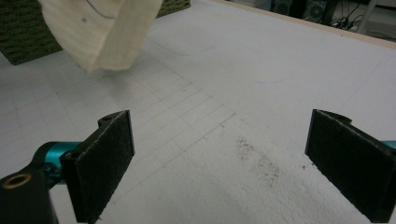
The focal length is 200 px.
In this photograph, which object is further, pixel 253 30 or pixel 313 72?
pixel 253 30

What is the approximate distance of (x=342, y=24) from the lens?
1560 mm

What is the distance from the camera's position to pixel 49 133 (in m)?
0.221

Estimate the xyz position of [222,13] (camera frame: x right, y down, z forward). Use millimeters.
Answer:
(55, -218, 448)

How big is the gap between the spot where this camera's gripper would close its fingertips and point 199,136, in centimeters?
9.2

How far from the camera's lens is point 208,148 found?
7.56 inches

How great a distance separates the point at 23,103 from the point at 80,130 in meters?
0.118

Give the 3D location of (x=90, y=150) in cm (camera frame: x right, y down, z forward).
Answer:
(-3.5, 1.3, 6.7)

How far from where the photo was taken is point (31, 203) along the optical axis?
4.8 centimetres

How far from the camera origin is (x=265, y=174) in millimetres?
169

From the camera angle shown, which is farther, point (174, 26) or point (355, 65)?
point (174, 26)

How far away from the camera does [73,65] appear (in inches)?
12.91

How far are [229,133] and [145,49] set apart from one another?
0.754 feet

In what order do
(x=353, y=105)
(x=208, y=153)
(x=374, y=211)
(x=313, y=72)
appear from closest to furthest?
1. (x=374, y=211)
2. (x=208, y=153)
3. (x=353, y=105)
4. (x=313, y=72)

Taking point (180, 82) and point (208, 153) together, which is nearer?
point (208, 153)

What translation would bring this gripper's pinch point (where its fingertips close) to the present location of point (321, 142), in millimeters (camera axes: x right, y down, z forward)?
(45, 7, -24)

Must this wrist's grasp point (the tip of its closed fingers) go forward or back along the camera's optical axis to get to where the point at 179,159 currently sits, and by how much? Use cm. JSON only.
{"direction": "forward", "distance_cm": 7.2}

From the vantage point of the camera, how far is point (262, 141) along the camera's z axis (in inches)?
7.60

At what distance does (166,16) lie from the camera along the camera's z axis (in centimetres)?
46.3

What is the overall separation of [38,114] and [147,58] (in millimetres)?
165

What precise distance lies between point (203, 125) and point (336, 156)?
142mm

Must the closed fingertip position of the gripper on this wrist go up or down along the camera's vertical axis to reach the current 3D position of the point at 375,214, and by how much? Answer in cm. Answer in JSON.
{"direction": "down", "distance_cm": 2.5}

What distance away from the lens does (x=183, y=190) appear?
163mm

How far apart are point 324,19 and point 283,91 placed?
147.5 centimetres

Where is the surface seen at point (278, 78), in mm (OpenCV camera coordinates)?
(104, -42, 261)

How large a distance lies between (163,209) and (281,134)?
0.127 metres

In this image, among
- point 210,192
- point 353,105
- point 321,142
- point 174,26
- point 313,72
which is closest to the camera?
point 321,142
